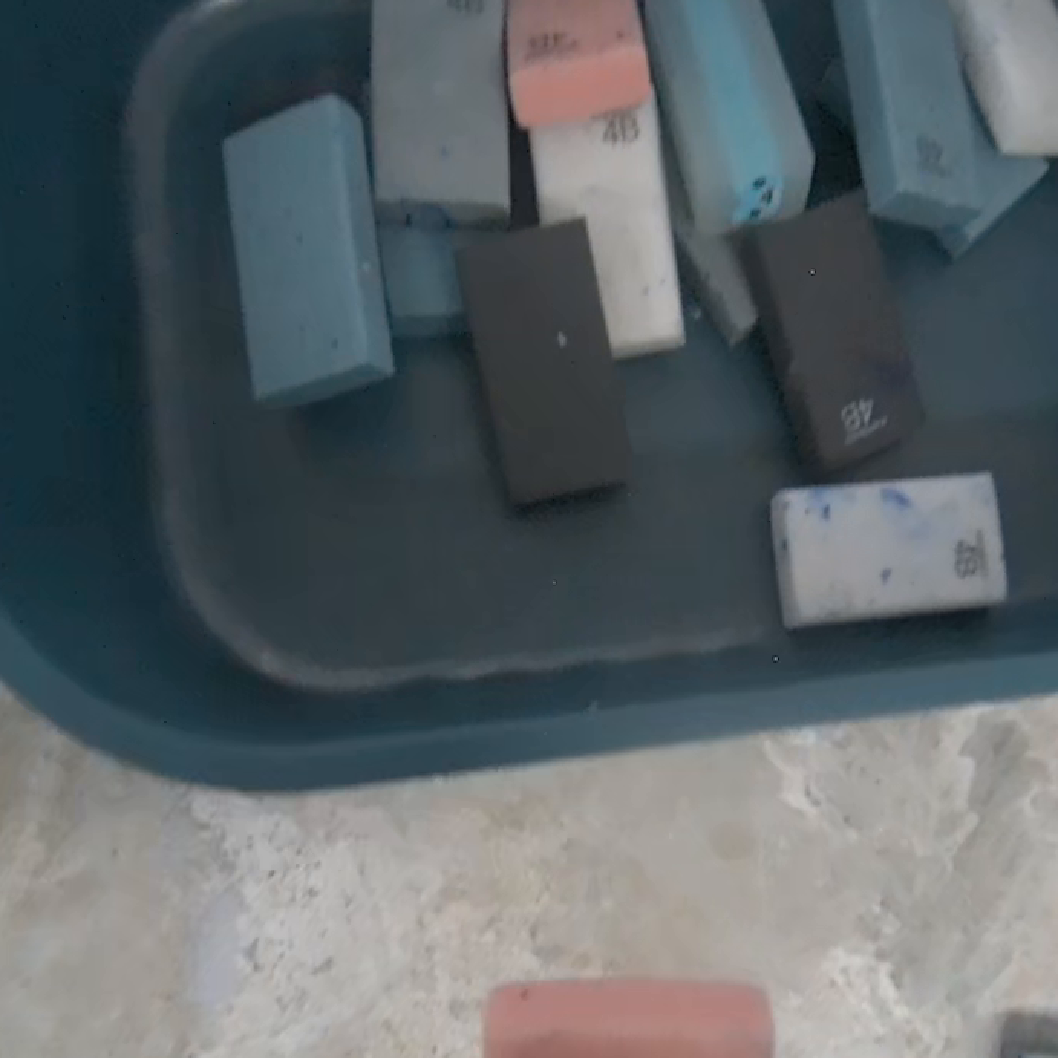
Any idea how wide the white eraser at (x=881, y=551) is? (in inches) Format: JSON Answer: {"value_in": 1.0}
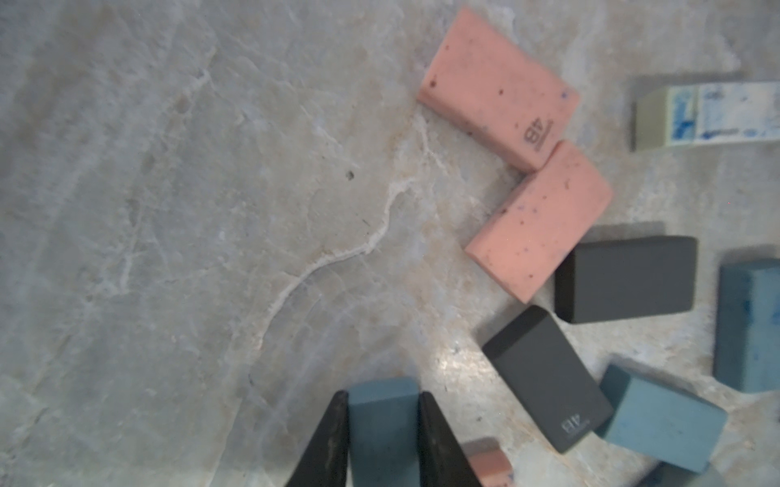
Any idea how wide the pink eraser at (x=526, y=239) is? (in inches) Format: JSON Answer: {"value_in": 1.0}
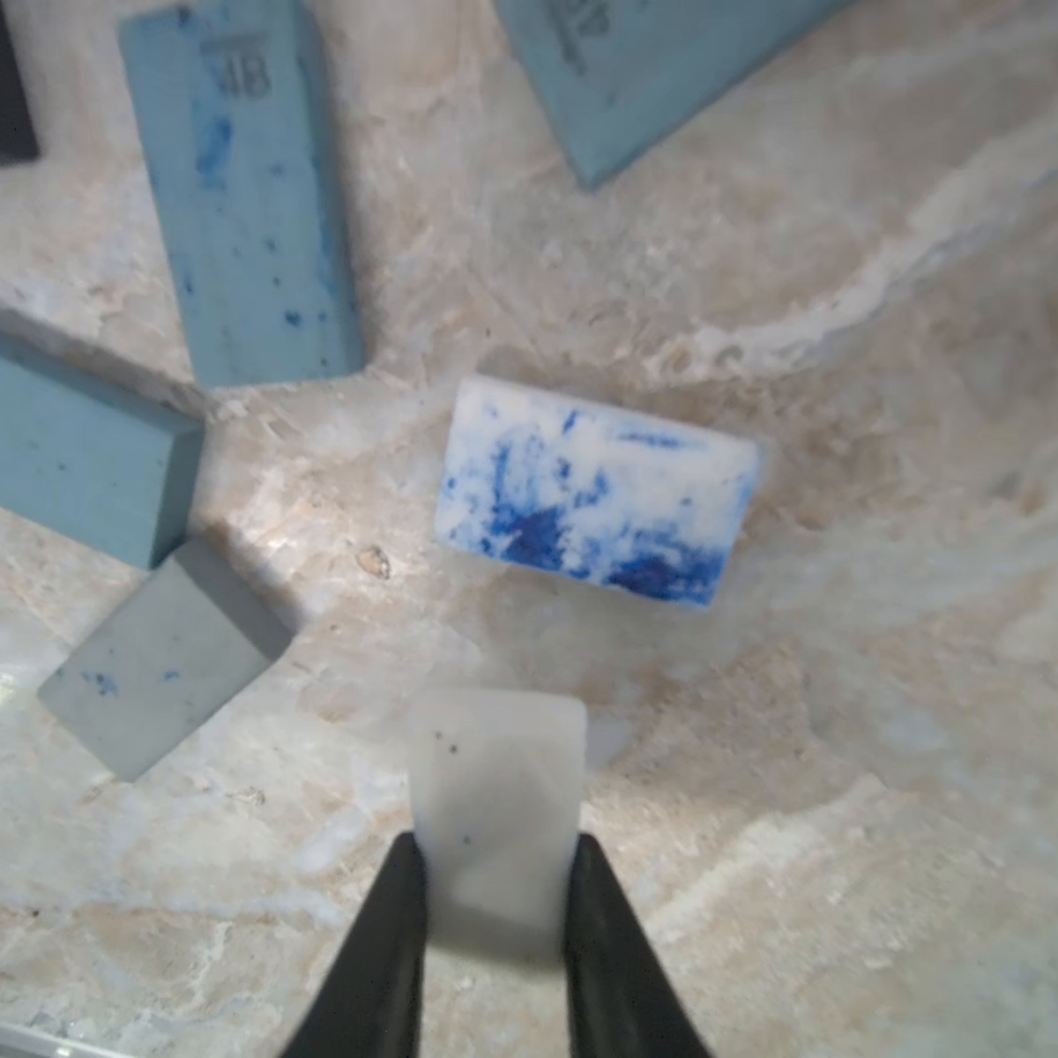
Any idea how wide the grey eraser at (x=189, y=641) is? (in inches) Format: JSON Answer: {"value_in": 0.9}
